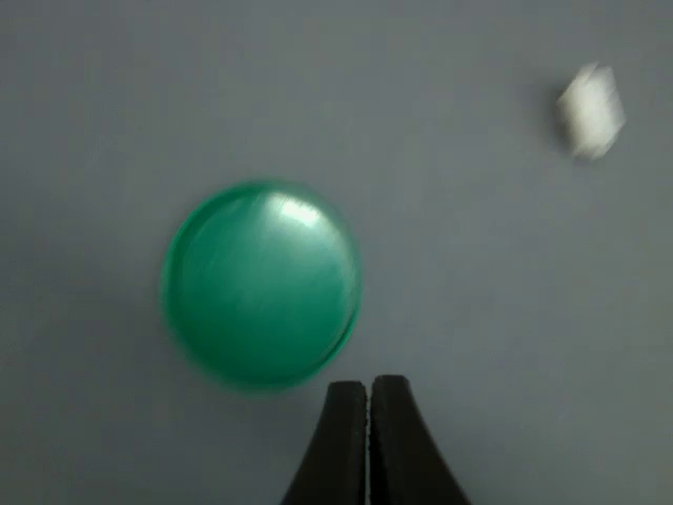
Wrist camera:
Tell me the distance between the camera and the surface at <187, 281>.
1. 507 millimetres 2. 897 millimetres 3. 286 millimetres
3
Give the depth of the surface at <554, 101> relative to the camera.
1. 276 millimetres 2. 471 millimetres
1
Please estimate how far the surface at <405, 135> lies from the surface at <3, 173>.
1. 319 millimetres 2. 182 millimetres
2
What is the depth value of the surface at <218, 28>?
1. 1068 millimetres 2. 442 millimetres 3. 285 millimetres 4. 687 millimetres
3
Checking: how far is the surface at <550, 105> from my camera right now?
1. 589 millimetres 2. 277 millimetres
2
